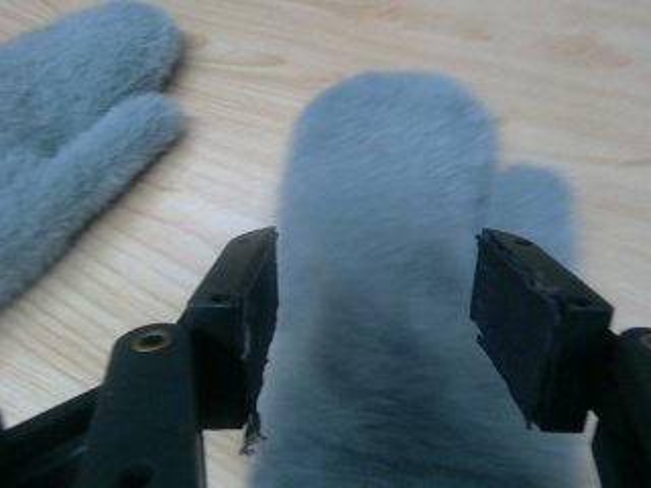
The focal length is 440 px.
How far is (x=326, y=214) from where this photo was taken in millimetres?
150

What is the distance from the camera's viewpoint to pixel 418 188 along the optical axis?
15.0cm

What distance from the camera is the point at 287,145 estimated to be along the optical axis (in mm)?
206

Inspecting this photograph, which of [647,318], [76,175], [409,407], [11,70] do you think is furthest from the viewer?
[11,70]

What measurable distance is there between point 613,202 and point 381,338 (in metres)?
0.126

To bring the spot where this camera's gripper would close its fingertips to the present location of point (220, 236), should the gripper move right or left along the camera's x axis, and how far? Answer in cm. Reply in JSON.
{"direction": "left", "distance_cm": 5.4}

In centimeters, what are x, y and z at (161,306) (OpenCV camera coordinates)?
(-6.3, 2.4, 17.0)

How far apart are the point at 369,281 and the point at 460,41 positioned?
0.562 feet

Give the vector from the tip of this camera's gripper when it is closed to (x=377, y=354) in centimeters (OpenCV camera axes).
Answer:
(0.3, 2.2, 0.3)

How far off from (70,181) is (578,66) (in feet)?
0.793

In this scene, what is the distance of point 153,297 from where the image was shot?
6.78 inches

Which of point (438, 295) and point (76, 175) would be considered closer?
point (438, 295)

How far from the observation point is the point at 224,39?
252 mm

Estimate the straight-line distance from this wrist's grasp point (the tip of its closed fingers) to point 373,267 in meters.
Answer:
0.021

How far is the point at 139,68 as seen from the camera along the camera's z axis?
210 mm

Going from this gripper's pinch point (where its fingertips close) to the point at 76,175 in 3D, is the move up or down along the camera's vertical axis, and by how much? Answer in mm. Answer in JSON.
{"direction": "up", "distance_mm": 33}

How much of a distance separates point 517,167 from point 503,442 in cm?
12.6

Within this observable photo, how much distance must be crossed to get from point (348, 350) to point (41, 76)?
0.188 metres

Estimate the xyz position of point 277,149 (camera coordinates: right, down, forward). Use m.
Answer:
(-0.022, -0.044, 0.206)

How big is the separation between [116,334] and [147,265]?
0.029 metres

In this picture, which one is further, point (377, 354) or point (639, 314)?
point (639, 314)

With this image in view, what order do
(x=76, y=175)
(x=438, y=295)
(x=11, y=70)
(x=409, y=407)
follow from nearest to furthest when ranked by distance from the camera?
(x=409, y=407)
(x=438, y=295)
(x=76, y=175)
(x=11, y=70)

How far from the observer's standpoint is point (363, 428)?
0.338ft

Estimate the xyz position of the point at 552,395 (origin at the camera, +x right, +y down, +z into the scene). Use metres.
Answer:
(0.034, 0.023, 0.066)

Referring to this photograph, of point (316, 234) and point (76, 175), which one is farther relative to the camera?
point (76, 175)

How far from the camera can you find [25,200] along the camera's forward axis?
0.167m

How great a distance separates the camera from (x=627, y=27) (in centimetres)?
23.2
